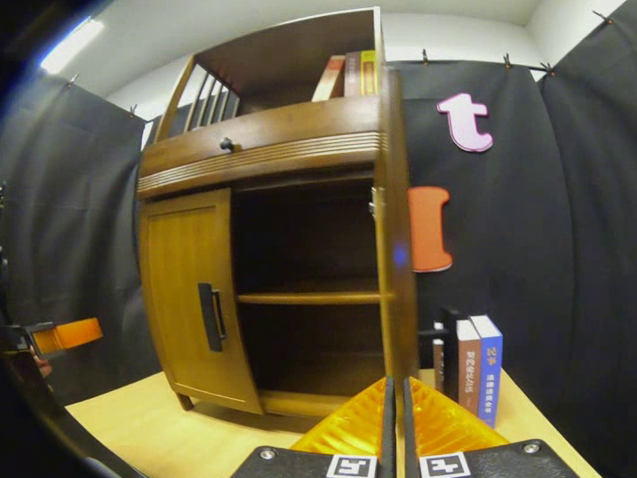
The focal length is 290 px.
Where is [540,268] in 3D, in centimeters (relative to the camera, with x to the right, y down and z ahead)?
(75.5, 11.7, 75.5)

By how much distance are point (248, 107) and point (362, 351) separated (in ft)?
3.53

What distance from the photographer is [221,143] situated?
19.75 inches

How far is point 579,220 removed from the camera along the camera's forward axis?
0.70 metres

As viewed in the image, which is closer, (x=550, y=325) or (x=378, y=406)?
(x=378, y=406)

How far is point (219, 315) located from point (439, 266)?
27.52 inches

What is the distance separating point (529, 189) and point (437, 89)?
58.9 cm

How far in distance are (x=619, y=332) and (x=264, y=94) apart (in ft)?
5.43

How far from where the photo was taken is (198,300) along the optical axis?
0.54m

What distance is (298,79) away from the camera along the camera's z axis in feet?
2.96

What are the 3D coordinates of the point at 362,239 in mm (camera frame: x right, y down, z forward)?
(122, 1, 794)

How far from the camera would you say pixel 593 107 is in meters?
0.55

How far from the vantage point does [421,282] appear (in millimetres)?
899

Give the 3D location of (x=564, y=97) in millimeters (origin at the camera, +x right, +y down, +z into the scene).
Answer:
(947, -700, 691)

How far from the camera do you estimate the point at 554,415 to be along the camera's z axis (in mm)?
644

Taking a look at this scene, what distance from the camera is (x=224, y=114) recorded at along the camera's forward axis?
958 millimetres

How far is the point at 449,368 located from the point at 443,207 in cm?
62.2

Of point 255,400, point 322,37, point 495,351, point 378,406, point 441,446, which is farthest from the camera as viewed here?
point 322,37

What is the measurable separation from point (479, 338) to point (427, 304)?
502 mm

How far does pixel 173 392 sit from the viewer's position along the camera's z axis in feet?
2.23

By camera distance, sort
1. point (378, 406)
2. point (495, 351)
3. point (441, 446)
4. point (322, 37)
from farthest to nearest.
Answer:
point (322, 37)
point (495, 351)
point (378, 406)
point (441, 446)

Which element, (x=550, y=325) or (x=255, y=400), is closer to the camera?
(x=255, y=400)
